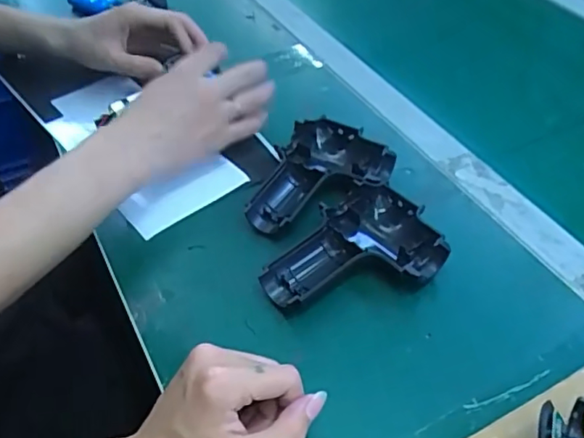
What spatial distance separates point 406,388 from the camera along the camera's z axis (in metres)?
0.376

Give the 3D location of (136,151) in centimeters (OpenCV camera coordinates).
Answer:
(-12.5, -5.4, 46.9)

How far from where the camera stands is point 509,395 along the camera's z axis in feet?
1.209

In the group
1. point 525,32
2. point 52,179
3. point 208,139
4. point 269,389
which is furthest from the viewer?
point 525,32

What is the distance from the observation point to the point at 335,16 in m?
1.064

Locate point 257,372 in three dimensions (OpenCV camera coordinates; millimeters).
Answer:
(-19, 86, 318)

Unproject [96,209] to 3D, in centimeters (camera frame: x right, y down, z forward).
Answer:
(-14.3, -0.6, 42.3)

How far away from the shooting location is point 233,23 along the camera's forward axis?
0.821 meters

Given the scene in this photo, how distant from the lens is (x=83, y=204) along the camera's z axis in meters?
0.415

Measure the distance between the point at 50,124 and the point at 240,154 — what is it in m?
0.203

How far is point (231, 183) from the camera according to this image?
0.518 metres

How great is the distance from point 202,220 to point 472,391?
25.9cm

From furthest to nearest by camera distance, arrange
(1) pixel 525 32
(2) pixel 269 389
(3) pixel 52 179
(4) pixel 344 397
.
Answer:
1. (1) pixel 525 32
2. (3) pixel 52 179
3. (4) pixel 344 397
4. (2) pixel 269 389

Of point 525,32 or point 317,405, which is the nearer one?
point 317,405

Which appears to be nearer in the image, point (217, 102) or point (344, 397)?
point (344, 397)

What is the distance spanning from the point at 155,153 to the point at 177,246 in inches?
3.10

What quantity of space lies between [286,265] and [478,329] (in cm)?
14.8

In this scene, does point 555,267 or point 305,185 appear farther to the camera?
point 305,185

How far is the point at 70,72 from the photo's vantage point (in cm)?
63.0

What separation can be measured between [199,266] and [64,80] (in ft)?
1.019

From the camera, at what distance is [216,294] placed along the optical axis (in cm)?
44.0

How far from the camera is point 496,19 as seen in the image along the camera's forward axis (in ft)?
3.153

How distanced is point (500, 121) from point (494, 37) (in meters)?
0.189
